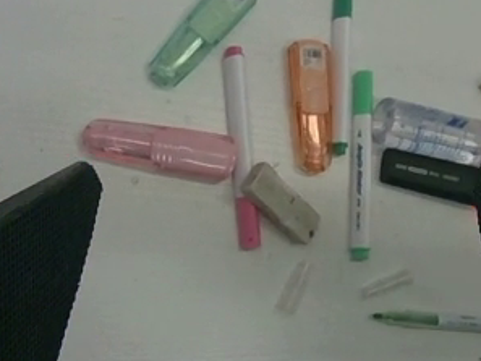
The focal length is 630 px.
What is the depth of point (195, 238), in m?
0.362
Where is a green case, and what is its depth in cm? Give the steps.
Location: (201, 29)
Endpoints: (183, 18), (215, 45)
Apparent size = √((215 - 183)² + (45 - 18)²) = 42 px
True size ≈ 2.5 cm
Depth = focal length · true size / apparent size = 630 · 2.5 / 42 = 37.5 cm
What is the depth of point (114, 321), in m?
0.335
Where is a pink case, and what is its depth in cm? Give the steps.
Location: (159, 148)
Endpoints: (81, 137), (236, 161)
Apparent size = √((236 - 81)² + (161 - 137)²) = 157 px
True size ≈ 8.6 cm
Depth = focal length · true size / apparent size = 630 · 8.6 / 157 = 34.5 cm
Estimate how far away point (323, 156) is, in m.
0.395
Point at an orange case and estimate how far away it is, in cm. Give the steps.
Location: (306, 104)
Endpoints: (308, 39), (312, 173)
Apparent size = √((312 - 308)² + (173 - 39)²) = 134 px
True size ≈ 8.5 cm
Depth = focal length · true size / apparent size = 630 · 8.5 / 134 = 40.0 cm
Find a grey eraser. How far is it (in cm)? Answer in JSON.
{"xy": [282, 201], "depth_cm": 36.8}
